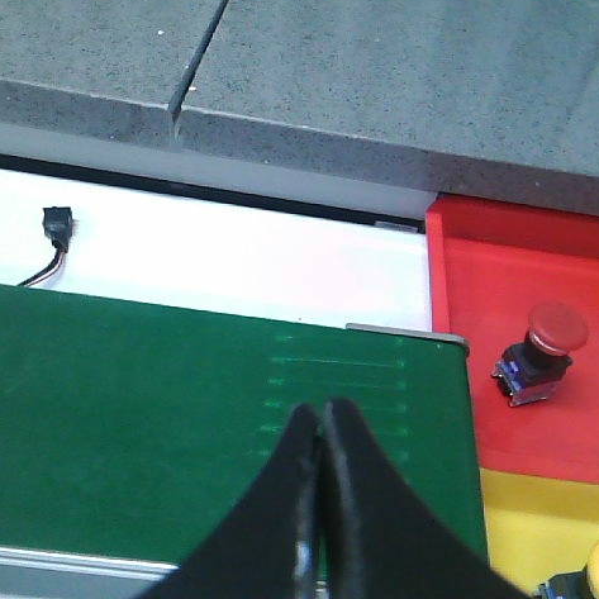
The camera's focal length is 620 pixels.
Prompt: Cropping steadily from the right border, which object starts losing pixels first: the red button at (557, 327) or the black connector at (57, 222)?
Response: The red button

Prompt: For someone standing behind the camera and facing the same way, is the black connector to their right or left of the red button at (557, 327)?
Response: Left

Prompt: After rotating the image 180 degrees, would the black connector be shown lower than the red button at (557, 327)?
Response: Yes

